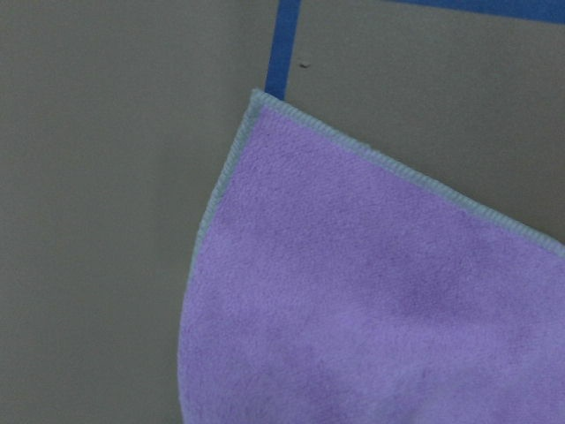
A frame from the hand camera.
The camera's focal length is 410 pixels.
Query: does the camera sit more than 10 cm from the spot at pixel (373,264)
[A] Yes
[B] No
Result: A
